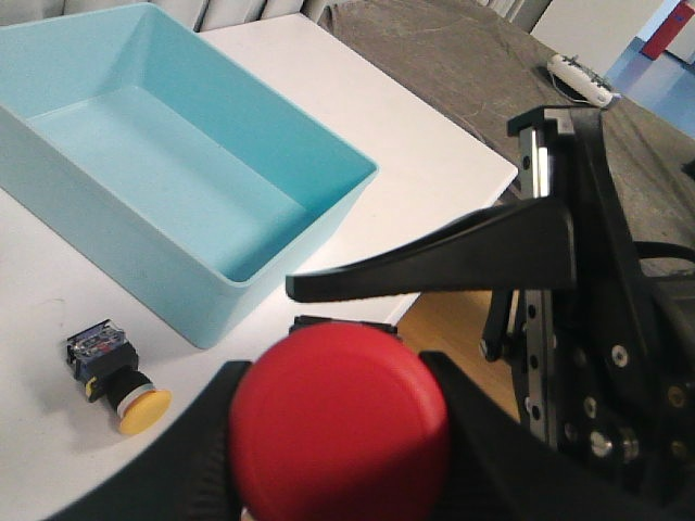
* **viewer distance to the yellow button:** 36 cm
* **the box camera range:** 55 cm
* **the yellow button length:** 4 cm
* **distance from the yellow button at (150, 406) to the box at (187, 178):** 26 cm
